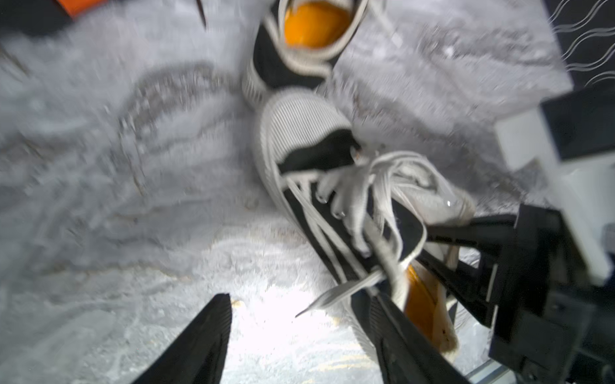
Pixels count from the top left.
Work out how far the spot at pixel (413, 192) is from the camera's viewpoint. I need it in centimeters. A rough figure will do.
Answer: about 18 centimeters
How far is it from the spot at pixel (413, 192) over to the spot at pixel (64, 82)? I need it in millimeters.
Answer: about 320 millimeters
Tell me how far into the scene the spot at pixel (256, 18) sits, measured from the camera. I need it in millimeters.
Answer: about 252 millimeters
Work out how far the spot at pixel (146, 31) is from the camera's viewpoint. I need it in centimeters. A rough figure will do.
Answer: about 22 centimeters
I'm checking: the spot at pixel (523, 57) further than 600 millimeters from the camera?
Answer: no
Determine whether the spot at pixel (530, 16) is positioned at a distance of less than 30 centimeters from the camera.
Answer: no
